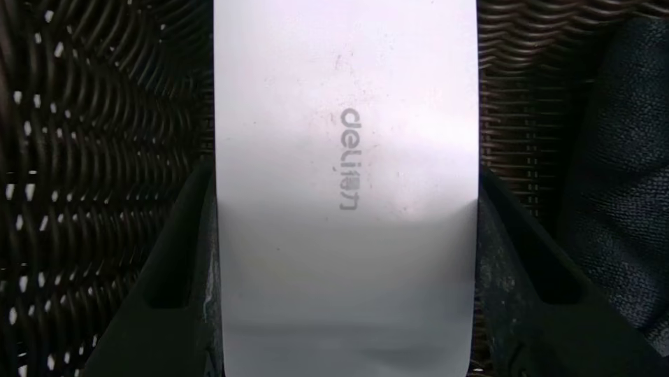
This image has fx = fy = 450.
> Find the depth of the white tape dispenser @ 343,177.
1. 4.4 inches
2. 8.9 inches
1
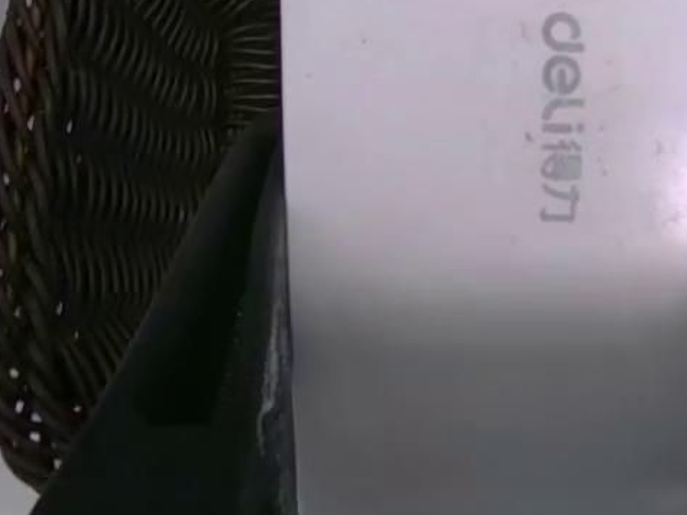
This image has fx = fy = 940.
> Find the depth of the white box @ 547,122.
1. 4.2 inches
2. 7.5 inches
1
